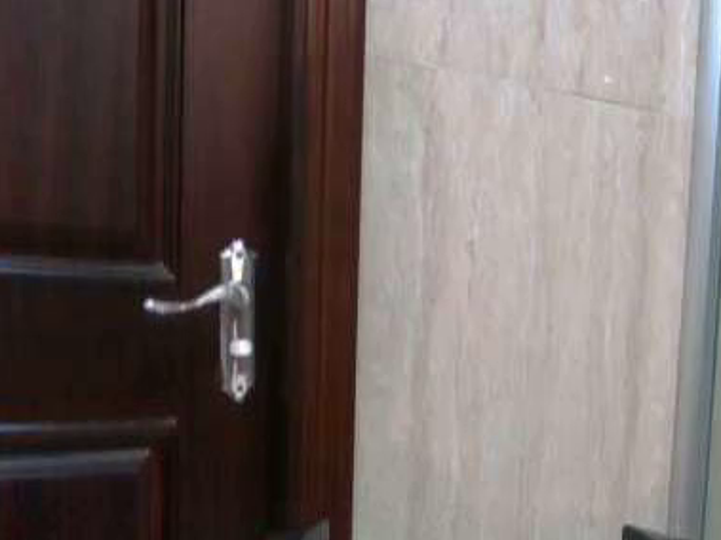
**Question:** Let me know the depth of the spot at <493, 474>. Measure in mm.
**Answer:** 735mm

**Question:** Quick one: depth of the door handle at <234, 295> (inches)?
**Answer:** 29in

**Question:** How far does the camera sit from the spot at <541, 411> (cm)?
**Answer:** 75cm

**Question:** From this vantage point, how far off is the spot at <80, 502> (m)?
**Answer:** 0.71m

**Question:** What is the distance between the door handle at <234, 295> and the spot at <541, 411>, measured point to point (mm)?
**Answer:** 386mm

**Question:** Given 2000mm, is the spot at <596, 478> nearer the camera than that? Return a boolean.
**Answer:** true

